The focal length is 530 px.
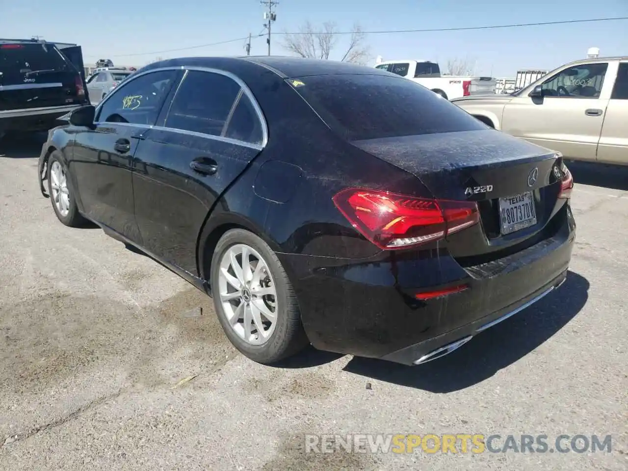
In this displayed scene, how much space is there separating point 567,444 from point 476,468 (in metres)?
0.47

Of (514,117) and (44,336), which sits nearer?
(44,336)

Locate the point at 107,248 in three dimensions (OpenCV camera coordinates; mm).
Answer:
(-1880, 114, 4789)

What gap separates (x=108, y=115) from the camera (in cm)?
439

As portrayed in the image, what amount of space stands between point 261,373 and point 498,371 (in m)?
1.30

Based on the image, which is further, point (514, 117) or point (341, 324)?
point (514, 117)

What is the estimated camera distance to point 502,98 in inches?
338

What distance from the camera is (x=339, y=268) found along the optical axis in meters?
2.37

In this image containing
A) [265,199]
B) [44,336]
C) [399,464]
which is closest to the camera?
[399,464]

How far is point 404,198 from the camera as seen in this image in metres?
2.27

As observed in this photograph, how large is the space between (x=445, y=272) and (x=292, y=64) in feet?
5.80

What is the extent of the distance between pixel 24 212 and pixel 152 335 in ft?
11.7

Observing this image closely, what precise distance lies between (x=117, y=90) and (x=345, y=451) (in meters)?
3.56

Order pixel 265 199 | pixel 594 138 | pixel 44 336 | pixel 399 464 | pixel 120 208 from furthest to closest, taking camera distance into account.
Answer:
pixel 594 138, pixel 120 208, pixel 44 336, pixel 265 199, pixel 399 464

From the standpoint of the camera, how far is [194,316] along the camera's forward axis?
3498 mm

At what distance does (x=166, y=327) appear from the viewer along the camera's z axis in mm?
3369

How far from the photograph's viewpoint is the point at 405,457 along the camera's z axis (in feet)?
7.49

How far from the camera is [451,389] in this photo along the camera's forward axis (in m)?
2.74

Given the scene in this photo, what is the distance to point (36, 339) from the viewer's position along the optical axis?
3.18 metres

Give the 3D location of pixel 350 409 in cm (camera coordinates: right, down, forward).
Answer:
(18, 85, 259)

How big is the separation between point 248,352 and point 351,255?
3.24 ft

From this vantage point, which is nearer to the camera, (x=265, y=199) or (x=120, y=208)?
(x=265, y=199)

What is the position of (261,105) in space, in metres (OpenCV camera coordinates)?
(-0.29, -0.73, 2.96)
